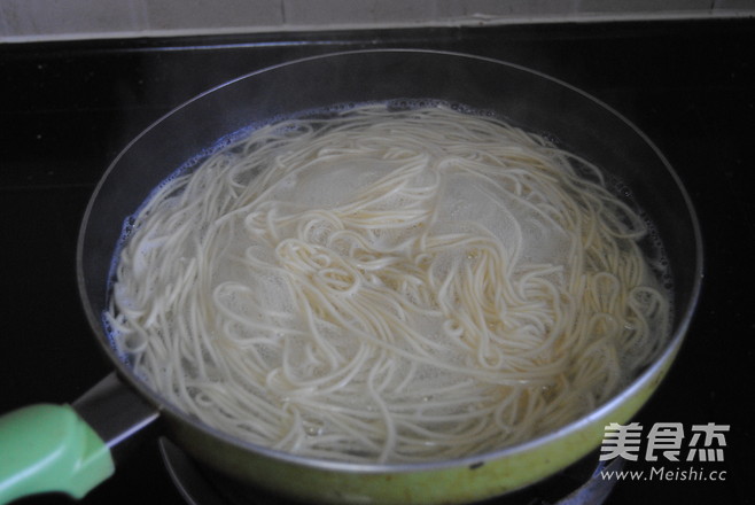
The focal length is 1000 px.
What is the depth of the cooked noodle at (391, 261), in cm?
50.6
